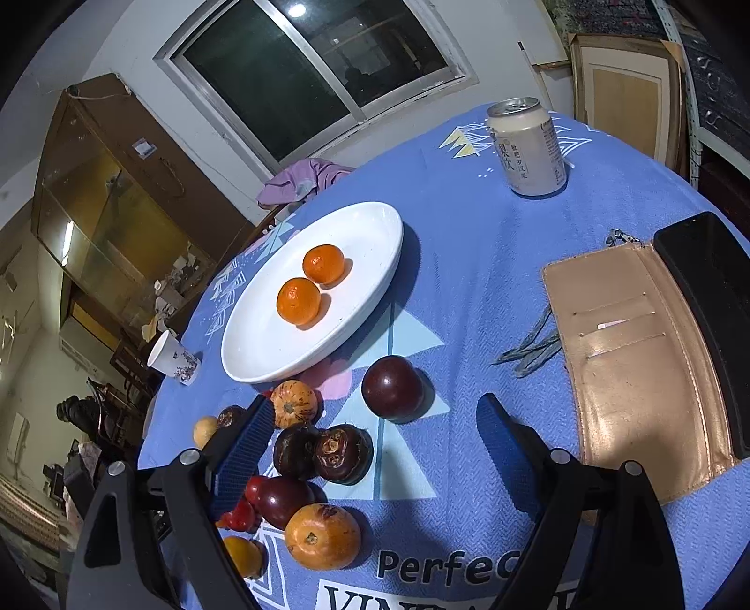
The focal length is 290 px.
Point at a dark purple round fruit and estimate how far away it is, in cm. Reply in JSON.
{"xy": [392, 384], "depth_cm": 16.3}
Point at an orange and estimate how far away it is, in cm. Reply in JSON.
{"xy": [298, 301], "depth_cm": 26.8}
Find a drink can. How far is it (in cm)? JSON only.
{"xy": [521, 128], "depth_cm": 18.0}
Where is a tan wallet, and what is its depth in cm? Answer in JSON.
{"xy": [618, 352], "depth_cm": 11.7}
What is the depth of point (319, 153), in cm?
123.9
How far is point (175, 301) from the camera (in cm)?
121.9
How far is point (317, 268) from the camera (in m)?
0.29
